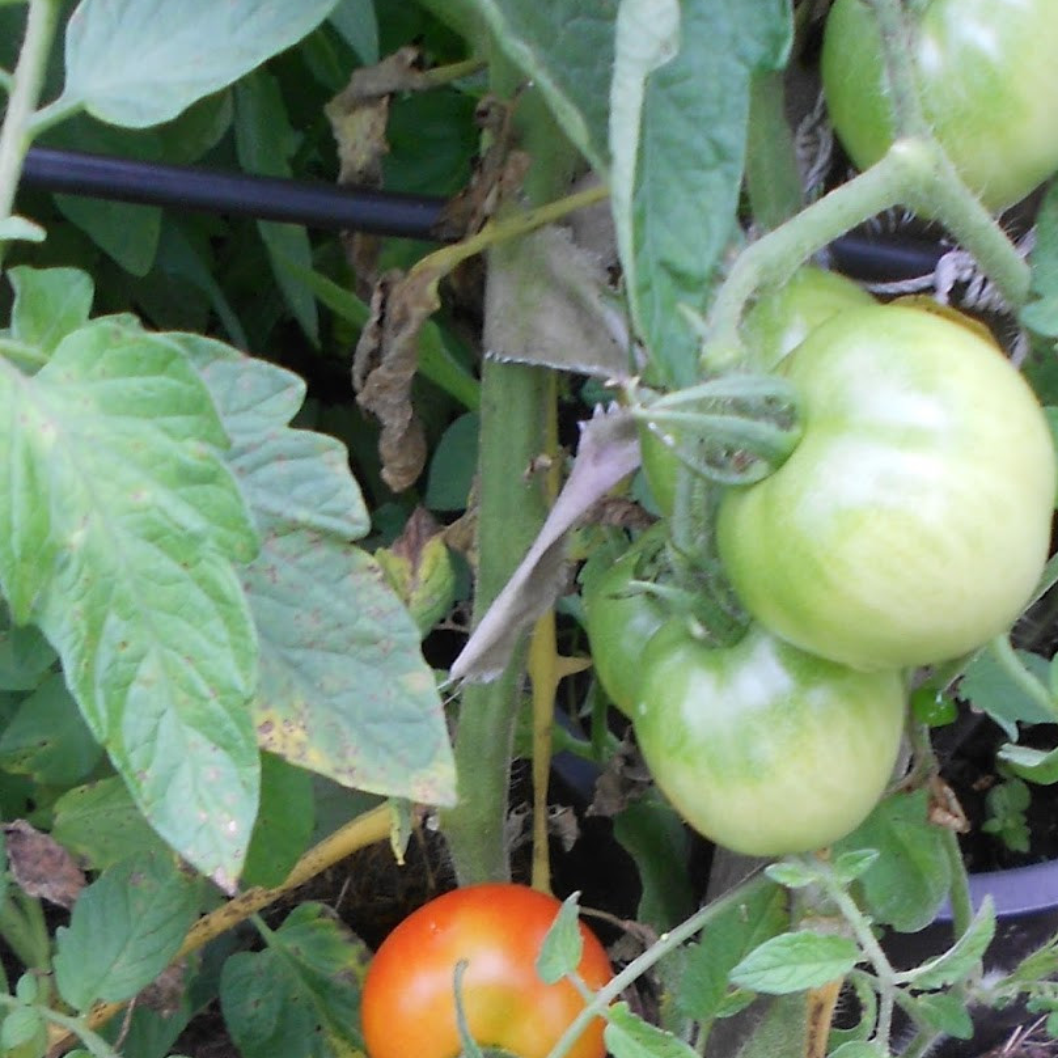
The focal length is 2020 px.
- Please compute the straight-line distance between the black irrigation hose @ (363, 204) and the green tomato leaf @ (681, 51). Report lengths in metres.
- around 0.172 metres
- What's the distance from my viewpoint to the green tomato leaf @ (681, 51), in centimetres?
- around 46.6 centimetres
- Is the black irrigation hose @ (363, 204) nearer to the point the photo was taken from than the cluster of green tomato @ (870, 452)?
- nope
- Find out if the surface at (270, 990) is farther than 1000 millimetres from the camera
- nope
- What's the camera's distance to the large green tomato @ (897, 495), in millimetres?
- around 433 millimetres
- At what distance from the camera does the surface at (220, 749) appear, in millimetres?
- around 488 millimetres
